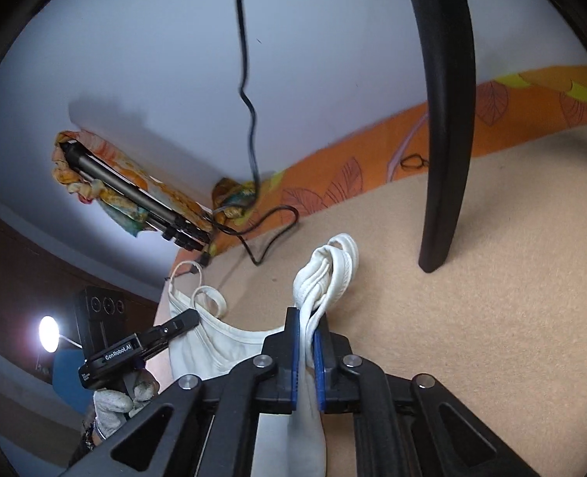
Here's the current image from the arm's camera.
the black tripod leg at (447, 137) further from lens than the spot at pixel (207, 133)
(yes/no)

no

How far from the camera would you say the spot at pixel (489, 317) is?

The spot at pixel (489, 317) sits about 7.1 cm away.

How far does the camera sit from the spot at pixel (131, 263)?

Looks like 104.3 cm.

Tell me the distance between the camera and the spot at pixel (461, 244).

9.6 cm from the camera.

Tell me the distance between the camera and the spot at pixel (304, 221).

It's about 20.0 cm away.

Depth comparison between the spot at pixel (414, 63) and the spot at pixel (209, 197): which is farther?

The spot at pixel (209, 197) is further.

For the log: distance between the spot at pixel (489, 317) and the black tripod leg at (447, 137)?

Looks like 7.5 cm.

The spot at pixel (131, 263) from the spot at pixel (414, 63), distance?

roughly 133.5 cm

